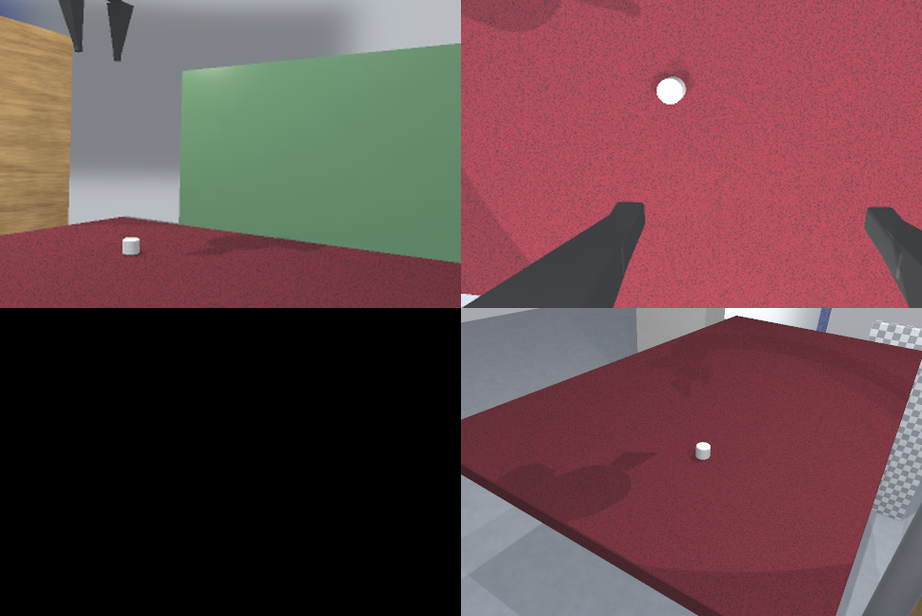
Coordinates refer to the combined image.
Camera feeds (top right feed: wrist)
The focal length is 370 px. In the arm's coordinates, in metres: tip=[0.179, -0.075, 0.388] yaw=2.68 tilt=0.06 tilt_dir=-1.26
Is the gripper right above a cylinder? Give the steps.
Cylinder: pixel (671, 90)
Going straight down, the gripper lands at: (748, 90)
Error right in the picture ≈ -0.080 m
Error up in the picture ≈ 0.000 m
Picture right, in the arm's axes = (cos(yaw), sin(yaw)) = (cos(2.68), sin(2.68)) = (-0.895, 0.445)
Picture up, in the arm's axes = (-sin(yaw), cos(yaw)) = (-0.445, -0.895)
Move = error right × picture right + error up × picture up = -0.080 × (-0.895, 0.445) + 0.000 × (-0.445, -0.895) = (0.072, -0.036) m
Target = tip + move = (0.179, -0.075) + (0.072, -0.036) = (0.251, -0.111) m
Length of the move = √(0.072² + (-0.036)²) = 0.080 m
Lined up (within 0.02 m)? 0.080 ≥ 0.02, so no
